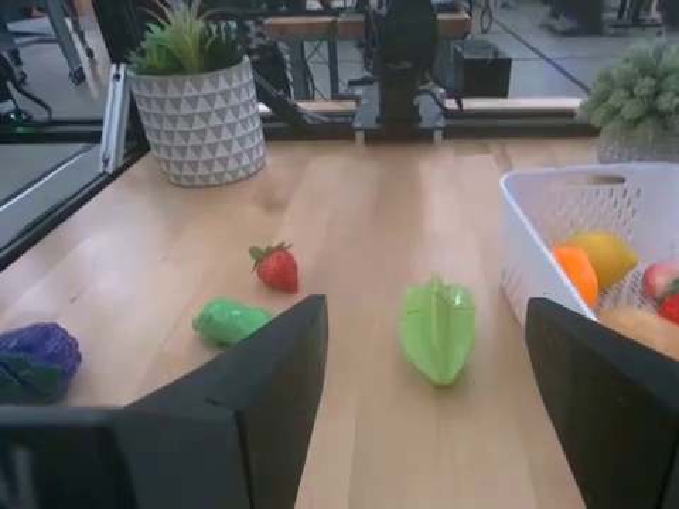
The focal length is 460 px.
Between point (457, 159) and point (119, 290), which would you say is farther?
point (457, 159)

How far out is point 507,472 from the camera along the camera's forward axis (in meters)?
0.23

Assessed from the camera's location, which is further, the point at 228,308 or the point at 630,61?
the point at 630,61

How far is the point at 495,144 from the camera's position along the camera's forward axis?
60.3 cm

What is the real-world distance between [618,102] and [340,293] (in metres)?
0.34

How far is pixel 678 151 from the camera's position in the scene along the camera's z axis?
1.429ft

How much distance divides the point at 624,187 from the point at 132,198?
497 mm

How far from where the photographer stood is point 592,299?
281 mm

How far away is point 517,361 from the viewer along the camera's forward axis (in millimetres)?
293

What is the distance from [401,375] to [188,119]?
36.4 centimetres

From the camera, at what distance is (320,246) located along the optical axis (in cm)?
42.5

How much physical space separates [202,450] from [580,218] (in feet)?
1.18

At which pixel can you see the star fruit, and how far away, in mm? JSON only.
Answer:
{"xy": [437, 328], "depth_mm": 278}

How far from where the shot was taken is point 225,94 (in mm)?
506

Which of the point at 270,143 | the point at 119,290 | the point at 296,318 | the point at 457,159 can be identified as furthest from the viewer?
the point at 270,143

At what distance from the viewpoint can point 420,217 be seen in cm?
45.6

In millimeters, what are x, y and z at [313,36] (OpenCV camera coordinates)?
(-97, -845, 1778)

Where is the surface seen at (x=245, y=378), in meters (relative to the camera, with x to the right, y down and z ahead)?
(-0.013, 0.018, 0.068)
